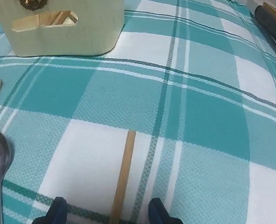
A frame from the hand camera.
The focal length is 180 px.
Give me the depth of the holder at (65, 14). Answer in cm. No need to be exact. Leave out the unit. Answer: 18
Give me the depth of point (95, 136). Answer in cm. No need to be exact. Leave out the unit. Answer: 15
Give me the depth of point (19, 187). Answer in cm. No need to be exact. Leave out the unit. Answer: 12
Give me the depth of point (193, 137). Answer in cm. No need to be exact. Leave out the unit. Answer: 16
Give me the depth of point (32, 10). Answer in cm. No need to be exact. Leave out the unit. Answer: 16
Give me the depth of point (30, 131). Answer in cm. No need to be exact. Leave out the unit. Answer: 15
